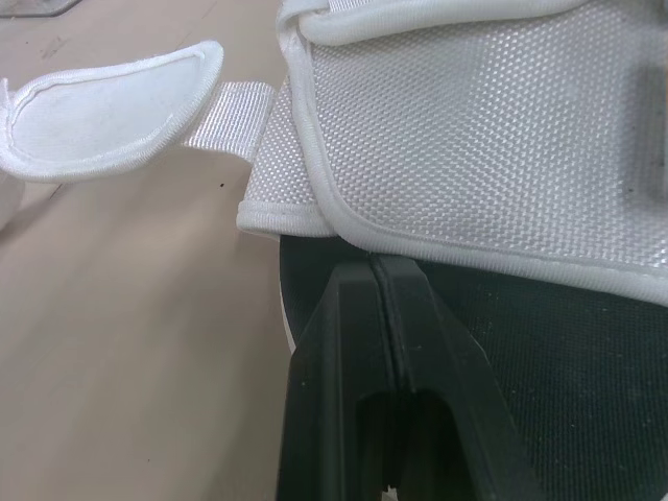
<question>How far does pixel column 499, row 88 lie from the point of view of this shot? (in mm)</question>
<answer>91 mm</answer>
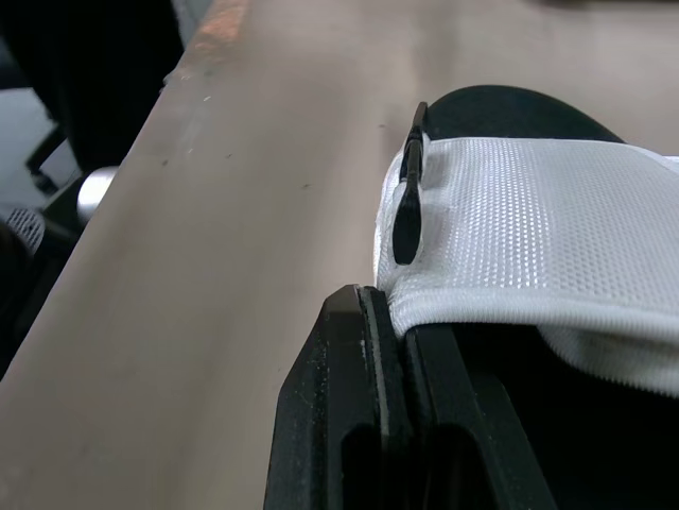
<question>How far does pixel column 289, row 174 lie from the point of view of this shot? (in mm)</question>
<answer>178 mm</answer>
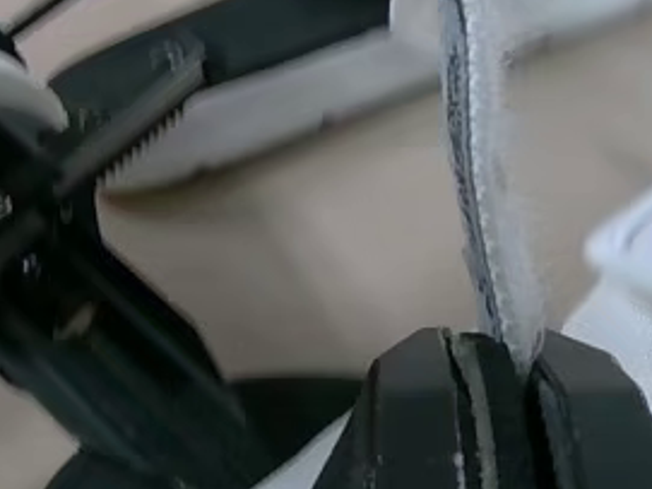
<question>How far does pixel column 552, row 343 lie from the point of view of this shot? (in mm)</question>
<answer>81 mm</answer>
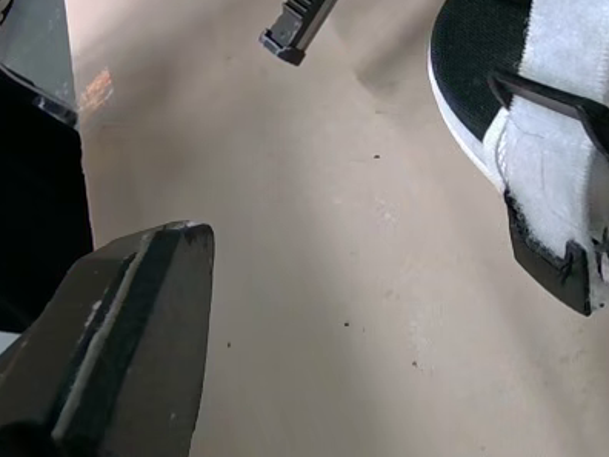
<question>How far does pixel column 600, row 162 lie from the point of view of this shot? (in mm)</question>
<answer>88 mm</answer>
